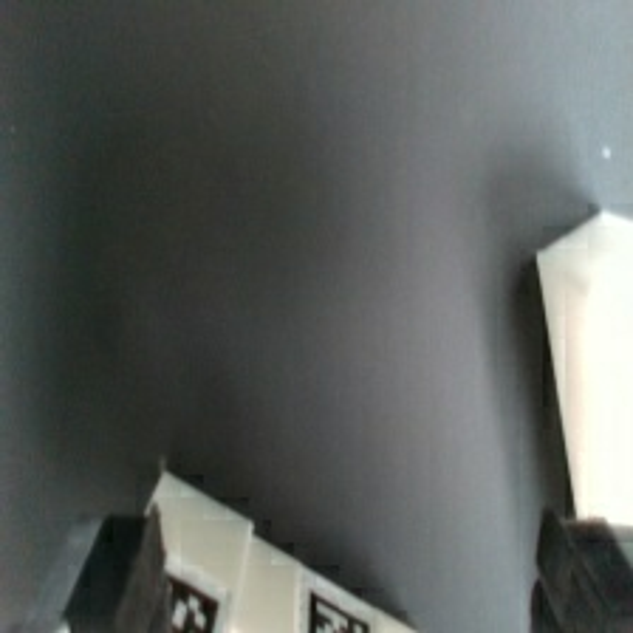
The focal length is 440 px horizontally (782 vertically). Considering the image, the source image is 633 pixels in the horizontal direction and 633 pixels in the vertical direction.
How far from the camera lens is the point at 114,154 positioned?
0.132 meters

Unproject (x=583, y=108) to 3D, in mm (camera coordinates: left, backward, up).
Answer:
(-75, -128, 33)

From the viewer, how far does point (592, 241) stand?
4.81 inches

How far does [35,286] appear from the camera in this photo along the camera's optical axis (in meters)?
0.138

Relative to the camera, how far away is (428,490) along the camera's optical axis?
144 mm

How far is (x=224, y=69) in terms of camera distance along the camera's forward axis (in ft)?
0.421

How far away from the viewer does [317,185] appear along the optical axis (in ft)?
0.433

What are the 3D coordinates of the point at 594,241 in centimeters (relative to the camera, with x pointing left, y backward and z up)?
(-7.4, -12.1, 1.1)

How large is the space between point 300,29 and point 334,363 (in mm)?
56

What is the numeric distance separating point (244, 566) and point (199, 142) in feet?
0.239

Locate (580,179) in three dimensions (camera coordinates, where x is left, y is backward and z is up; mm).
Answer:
(-75, -130, 22)

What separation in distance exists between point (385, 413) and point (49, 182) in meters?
0.109

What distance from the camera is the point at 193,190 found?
0.437ft

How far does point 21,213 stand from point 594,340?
0.523 feet

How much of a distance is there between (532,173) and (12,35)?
15.2 centimetres

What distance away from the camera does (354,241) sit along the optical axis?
0.134 m

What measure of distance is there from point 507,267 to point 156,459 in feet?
0.377

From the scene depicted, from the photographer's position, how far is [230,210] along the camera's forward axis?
134 mm
